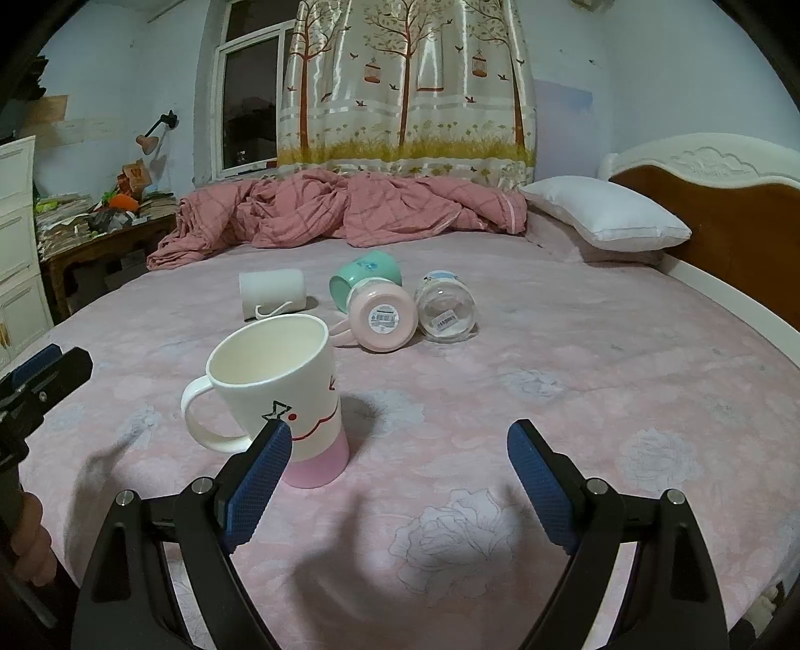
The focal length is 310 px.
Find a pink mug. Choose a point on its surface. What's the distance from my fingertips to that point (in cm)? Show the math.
Where the fingertips would meet: at (402, 422), depth ≈ 12.9 cm
Pink mug: at (382, 318), depth ≈ 35.3 cm
Ahead = object depth - fingertip depth = 35.3 - 12.9 = 22.4 cm
Right of the fingertips ≈ -2.2 cm
Down from the fingertips ≈ -5.9 cm
Straight-line distance = √(ahead² + right² + down²) = √(22.4² + (-2.2)² + (-5.9)²) = 23.3 cm
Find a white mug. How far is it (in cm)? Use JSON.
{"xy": [272, 292], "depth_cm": 46.1}
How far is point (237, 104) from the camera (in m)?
1.238
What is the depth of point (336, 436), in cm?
18.9
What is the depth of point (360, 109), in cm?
109.2
